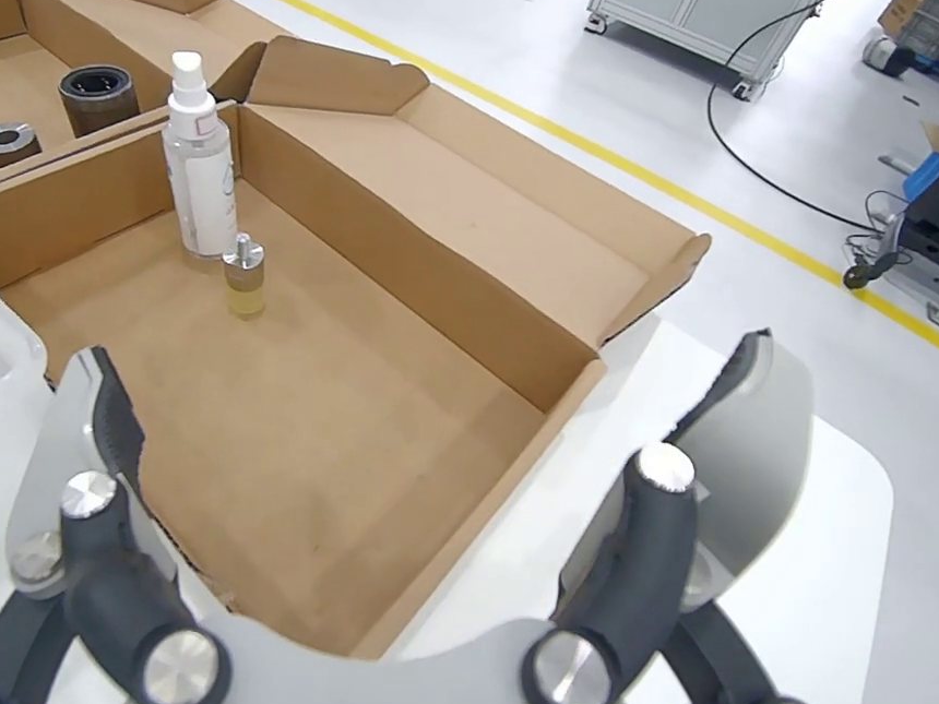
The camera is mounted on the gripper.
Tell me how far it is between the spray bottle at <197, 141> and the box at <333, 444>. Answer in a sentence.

The segment joining the spray bottle at <197, 141> and the box at <333, 444> has a length of 19.7 cm.

